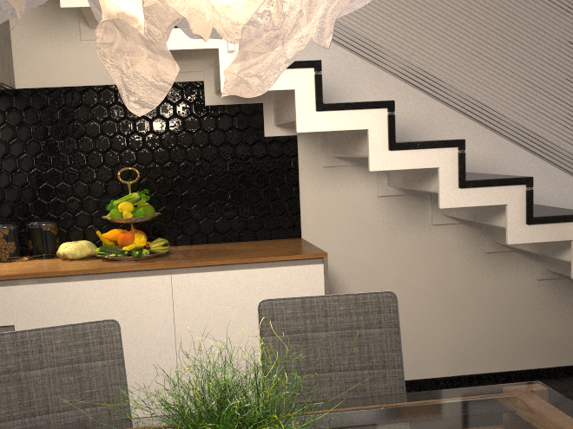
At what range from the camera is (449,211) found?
4.04 m

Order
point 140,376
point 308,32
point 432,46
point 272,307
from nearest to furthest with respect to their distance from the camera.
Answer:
1. point 308,32
2. point 272,307
3. point 432,46
4. point 140,376

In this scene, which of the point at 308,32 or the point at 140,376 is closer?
the point at 308,32

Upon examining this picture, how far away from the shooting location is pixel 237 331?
11.2ft

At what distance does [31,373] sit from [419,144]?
183 centimetres

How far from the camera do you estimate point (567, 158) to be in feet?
10.6

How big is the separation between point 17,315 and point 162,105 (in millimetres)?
1277

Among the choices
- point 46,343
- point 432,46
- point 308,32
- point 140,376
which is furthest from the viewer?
point 140,376

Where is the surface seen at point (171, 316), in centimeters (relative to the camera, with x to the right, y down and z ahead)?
(-51, 45, 334)

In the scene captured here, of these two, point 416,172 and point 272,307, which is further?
point 416,172

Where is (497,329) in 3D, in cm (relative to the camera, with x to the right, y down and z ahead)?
(116, 64, 428)

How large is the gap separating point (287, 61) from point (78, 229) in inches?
104

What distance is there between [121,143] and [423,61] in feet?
5.13

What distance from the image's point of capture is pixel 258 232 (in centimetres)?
398

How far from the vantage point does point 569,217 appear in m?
3.31

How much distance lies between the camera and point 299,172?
402 centimetres

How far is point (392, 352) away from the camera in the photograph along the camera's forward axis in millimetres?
2320

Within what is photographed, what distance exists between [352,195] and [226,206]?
2.21 ft

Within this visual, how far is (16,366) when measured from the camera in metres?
2.00

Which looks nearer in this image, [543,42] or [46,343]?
[46,343]

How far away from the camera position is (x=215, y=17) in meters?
1.50

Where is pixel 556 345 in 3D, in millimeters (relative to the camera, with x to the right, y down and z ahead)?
(1511, 735, 4351)

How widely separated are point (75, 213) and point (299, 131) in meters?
1.37
